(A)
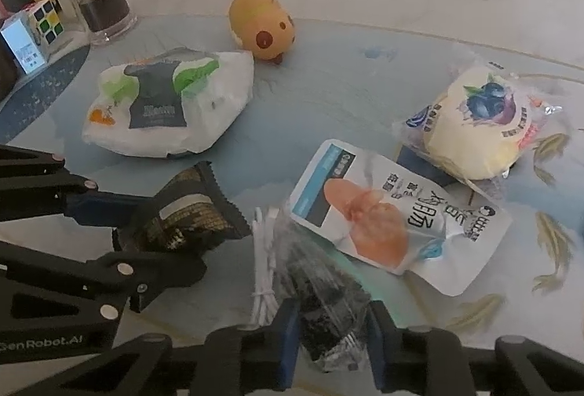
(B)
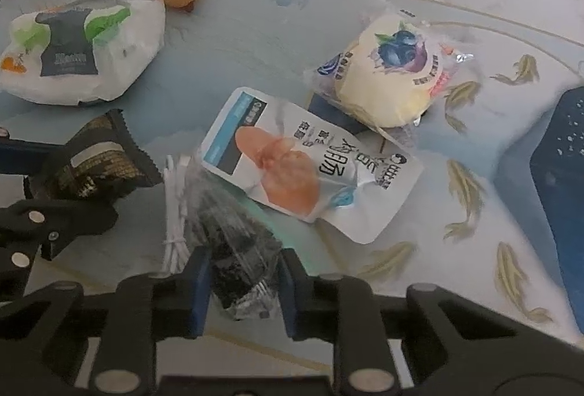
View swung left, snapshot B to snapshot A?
Yes.

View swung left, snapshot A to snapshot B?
No.

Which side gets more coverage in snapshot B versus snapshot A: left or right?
Right.

